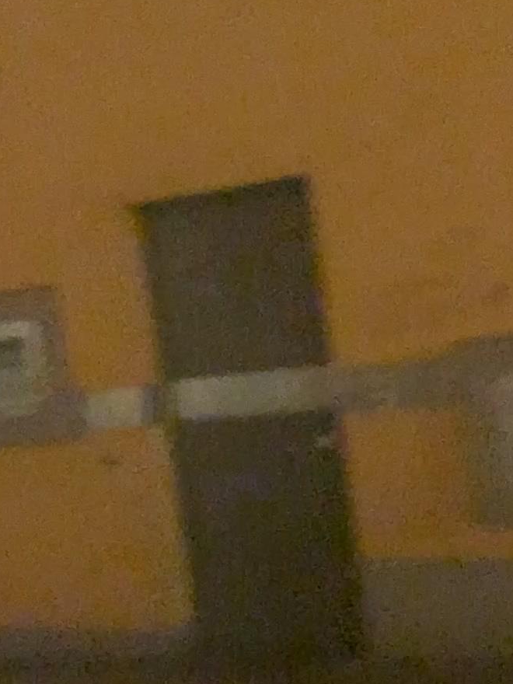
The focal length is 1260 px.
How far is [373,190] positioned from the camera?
495 cm

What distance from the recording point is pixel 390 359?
4988 millimetres

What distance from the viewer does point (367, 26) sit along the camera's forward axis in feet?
16.1

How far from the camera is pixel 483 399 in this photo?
482 cm
